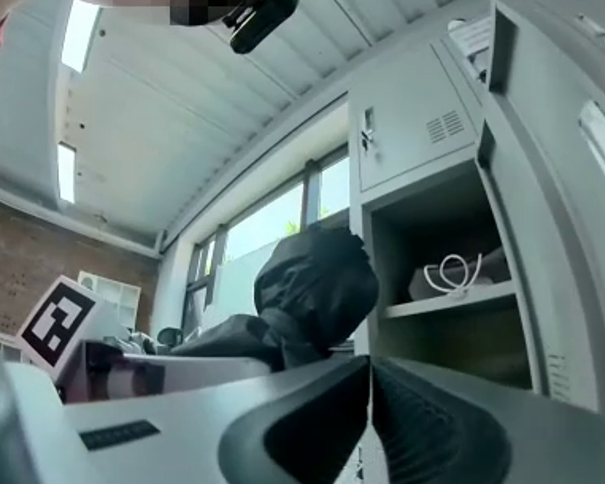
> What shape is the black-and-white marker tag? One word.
Square
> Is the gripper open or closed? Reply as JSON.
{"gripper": "closed"}
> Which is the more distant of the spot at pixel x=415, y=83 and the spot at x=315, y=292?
spot at pixel x=415, y=83
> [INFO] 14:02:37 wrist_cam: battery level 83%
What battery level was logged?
83%
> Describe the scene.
A room with a pale ceiling, strip lights and a row of windows is seen from a low, tilted view. A bunched black fabric item sits in the middle, and on the right is a light grey metal locker with an open compartment holding a dark item and a looped white cord. A black-and-white square marker is on the left, and dark gripper fingers are at the bottom.
